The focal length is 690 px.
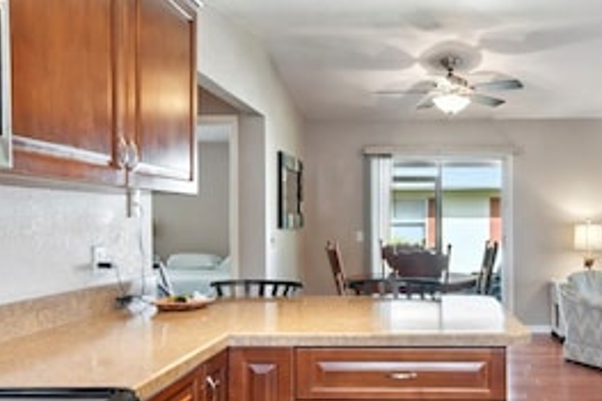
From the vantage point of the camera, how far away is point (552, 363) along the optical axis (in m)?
5.75

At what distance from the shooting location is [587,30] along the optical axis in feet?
15.9

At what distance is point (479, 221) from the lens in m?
8.11

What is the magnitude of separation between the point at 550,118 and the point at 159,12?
5706mm

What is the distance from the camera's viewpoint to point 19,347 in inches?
81.0

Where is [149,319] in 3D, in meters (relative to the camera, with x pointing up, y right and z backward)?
(-0.44, -0.53, -2.61)

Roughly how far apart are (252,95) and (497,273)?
386 cm

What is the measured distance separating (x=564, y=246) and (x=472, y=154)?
1425 millimetres

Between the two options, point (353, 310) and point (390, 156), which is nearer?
point (353, 310)

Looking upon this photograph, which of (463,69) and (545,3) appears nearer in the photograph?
(545,3)

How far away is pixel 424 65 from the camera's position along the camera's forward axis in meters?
5.75

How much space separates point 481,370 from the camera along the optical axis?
2071 millimetres

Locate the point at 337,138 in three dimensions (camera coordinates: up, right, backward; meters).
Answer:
(0.68, 0.45, -7.72)

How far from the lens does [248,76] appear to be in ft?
16.7

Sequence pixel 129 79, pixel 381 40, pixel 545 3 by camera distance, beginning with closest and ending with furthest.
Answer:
1. pixel 129 79
2. pixel 545 3
3. pixel 381 40

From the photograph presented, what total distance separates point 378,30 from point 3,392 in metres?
4.06

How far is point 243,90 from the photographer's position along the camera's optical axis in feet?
16.1

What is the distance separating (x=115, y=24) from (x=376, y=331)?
1231 mm

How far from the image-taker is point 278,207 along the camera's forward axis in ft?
18.7

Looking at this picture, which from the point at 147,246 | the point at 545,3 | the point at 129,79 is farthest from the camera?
the point at 545,3

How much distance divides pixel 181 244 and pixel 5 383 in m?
6.36

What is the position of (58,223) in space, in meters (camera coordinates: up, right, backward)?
(-0.08, -0.81, -2.51)

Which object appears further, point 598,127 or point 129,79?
point 598,127
